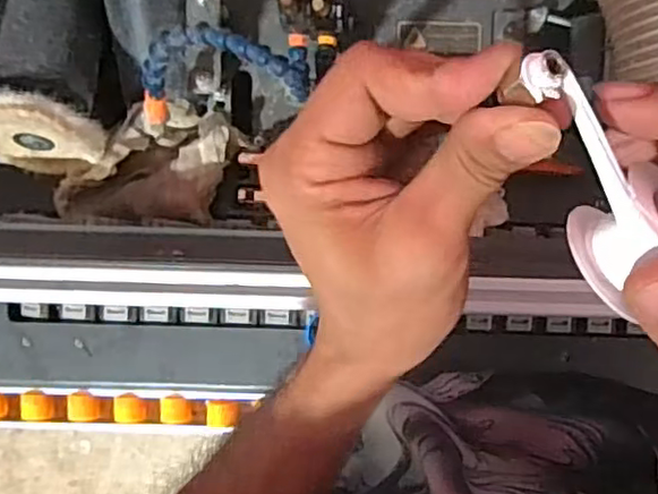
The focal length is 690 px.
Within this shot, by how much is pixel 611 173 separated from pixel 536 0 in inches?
19.24

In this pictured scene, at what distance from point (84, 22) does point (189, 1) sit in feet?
0.300

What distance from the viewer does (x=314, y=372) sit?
284mm

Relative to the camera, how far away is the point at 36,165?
2.206 feet

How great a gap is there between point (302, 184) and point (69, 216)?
0.503 meters

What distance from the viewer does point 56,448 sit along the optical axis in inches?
60.60

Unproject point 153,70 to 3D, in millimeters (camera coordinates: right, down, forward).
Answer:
(-126, -129, 572)

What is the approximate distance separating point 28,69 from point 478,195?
0.496 metres

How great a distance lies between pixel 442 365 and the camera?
1.830ft

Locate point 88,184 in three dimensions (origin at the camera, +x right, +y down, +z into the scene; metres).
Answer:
(-0.200, -0.049, 0.652)

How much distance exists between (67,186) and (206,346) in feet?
0.607

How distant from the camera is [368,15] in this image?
66.2 centimetres

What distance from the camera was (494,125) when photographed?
0.208 metres

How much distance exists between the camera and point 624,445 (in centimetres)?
37.6

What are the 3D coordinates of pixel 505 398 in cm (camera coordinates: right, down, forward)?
(12.8, 11.0, 47.3)

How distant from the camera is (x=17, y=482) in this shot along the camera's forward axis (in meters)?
1.551

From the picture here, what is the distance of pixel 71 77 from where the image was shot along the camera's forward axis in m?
0.639
